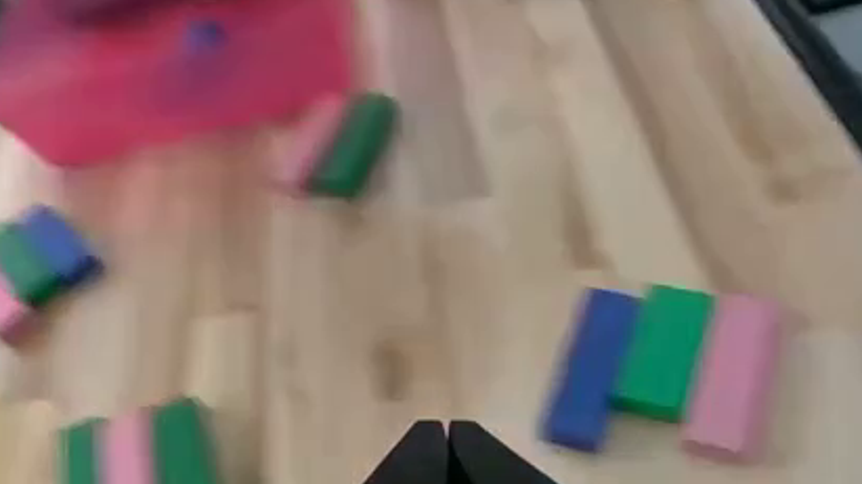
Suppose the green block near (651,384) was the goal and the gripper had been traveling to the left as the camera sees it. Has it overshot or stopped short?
overshot
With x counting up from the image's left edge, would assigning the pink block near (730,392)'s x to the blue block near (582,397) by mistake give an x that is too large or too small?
too large
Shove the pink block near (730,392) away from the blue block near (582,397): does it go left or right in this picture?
right
